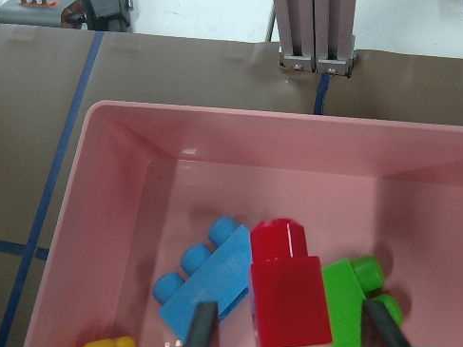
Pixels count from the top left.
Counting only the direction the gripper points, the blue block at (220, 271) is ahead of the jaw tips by 18.2 cm.
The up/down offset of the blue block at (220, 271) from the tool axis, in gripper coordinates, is 4.5 cm down.
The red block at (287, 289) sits 2.4 cm from the gripper's fingertips.
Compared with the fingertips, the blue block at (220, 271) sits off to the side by 4.1 cm to the left.
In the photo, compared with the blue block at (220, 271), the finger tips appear lower.
